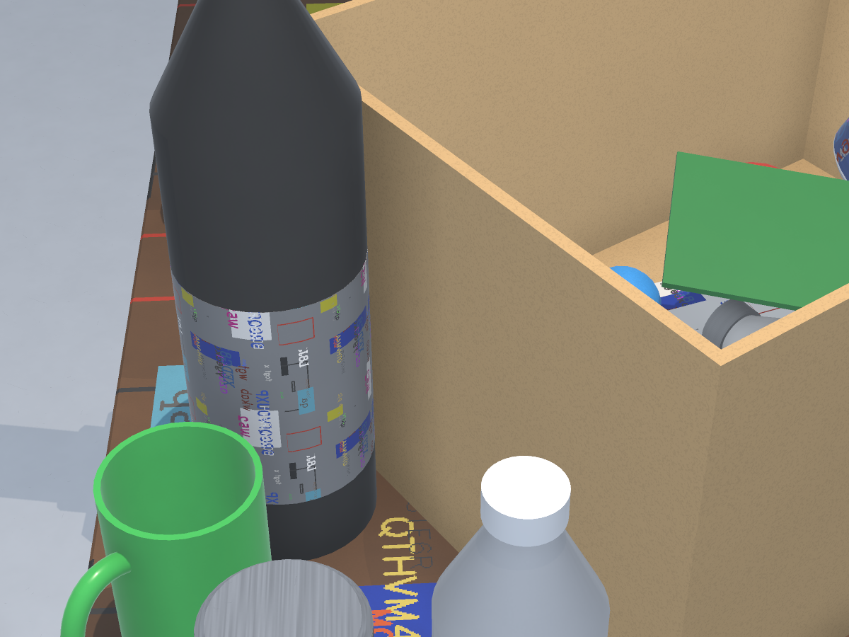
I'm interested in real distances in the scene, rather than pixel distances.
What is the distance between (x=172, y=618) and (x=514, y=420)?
16.6 centimetres

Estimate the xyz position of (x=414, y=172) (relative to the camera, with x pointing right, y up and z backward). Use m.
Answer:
(-0.004, 0.062, -0.654)

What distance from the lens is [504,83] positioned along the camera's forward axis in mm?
824

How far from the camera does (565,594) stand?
1.735 feet

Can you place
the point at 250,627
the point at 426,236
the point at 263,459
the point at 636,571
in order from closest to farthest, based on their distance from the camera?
1. the point at 250,627
2. the point at 636,571
3. the point at 426,236
4. the point at 263,459

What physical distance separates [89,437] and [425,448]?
1368mm

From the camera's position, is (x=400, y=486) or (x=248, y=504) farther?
(x=400, y=486)

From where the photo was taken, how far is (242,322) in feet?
2.174

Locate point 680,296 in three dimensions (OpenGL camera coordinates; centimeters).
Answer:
(14.4, 1.2, -87.5)

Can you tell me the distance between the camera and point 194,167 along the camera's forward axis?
0.620 metres

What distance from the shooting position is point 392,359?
739 mm

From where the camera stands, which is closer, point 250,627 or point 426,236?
point 250,627

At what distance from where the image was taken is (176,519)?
70.5 cm

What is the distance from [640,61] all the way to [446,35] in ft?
0.492

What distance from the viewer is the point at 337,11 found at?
0.733 m

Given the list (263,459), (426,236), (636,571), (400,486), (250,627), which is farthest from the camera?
(400,486)

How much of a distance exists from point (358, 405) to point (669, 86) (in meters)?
0.310

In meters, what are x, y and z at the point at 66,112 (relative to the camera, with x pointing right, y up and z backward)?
(-0.621, 0.357, -2.686)

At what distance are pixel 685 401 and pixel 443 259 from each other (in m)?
0.148

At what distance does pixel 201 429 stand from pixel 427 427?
11.6 cm

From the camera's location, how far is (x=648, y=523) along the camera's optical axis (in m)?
0.604

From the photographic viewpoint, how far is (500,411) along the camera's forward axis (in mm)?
670

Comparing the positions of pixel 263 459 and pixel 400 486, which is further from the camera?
pixel 400 486
